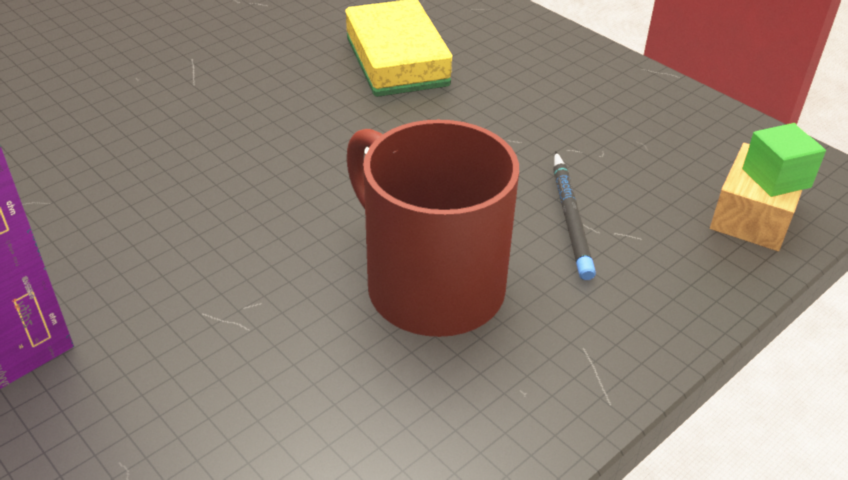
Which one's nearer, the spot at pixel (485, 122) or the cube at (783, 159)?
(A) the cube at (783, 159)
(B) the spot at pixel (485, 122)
(A) the cube at (783, 159)
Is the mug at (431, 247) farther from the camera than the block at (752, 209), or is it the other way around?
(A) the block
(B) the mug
(A) the block
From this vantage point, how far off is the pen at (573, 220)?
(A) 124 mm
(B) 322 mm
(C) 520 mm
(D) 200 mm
(C) 520 mm
